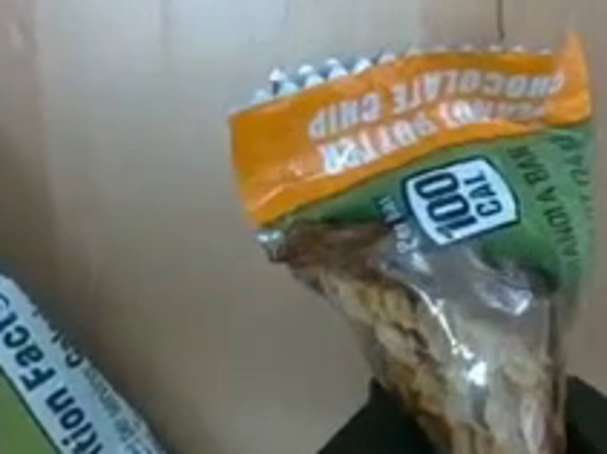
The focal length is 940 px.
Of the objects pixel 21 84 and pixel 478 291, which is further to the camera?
pixel 21 84

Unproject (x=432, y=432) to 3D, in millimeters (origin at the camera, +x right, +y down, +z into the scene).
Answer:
(12, 19, 86)

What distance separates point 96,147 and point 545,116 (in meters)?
0.052

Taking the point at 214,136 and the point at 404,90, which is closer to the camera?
the point at 404,90

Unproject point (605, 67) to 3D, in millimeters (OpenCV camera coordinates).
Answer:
(33, -18, 101)

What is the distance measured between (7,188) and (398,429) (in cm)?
5.6

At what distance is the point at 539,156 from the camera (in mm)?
88

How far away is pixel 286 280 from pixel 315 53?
26mm

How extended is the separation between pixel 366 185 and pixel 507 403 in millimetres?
24

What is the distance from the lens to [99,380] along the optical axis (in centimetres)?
11.0

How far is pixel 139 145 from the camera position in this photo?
11.1 cm

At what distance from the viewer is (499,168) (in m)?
0.087

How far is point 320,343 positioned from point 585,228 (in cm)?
3.6

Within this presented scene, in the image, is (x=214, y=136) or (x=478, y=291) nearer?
(x=478, y=291)

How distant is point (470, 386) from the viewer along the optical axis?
83mm

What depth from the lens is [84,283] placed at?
116 mm

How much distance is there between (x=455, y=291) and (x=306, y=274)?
1.4 cm

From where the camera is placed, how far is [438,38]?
0.103m

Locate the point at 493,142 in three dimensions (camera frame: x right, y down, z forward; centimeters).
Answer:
(1.8, -0.8, 8.7)

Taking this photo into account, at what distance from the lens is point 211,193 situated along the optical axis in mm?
111

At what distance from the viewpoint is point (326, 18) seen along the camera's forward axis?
0.105 metres
